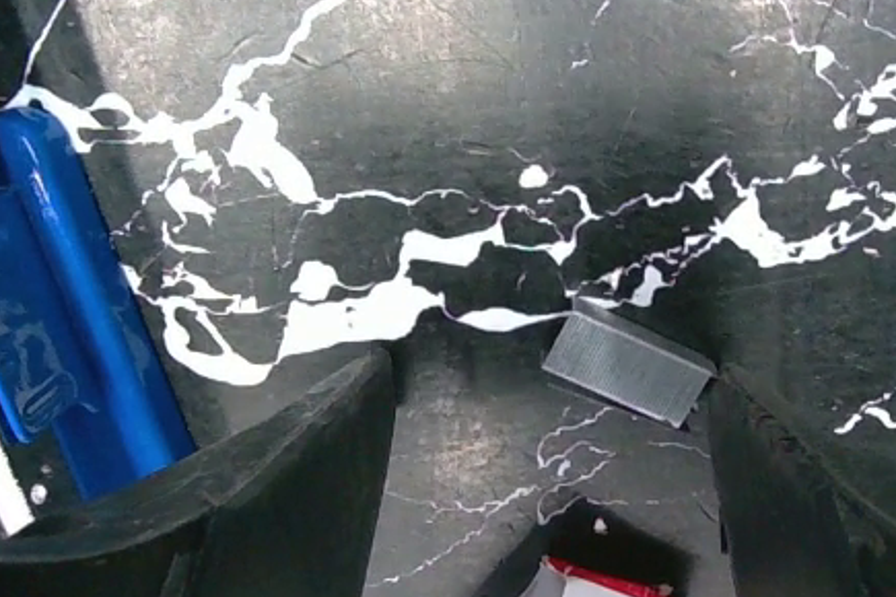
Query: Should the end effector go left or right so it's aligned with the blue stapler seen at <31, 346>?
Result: In this image, the blue stapler seen at <31, 346> sits on the gripper's left.
